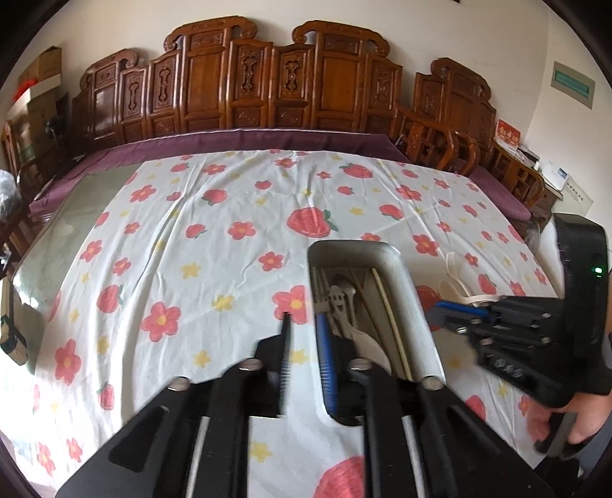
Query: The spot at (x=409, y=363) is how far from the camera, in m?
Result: 0.236
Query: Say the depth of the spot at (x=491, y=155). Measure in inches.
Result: 44.0
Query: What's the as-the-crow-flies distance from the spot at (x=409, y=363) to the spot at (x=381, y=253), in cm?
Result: 14.6
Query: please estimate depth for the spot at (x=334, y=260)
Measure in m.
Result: 0.310
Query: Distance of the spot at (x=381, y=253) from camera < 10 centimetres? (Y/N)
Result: N
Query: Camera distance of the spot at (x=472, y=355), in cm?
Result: 24.6
